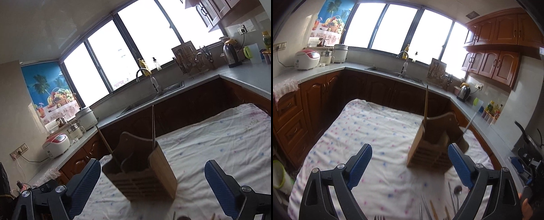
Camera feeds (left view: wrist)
The distance from the camera to the spot at (105, 78) is 2.20 m.
distance from the spot at (260, 139) to the spot at (86, 87) is roughly 2.51 m
From the lens, the spot at (145, 20) is about 1.73 m away.
The Euclidean distance from the spot at (128, 149) to the spot at (145, 20) measures 2.01 m.
In this image, the depth of the spot at (207, 93) is roughly 1.13 m.
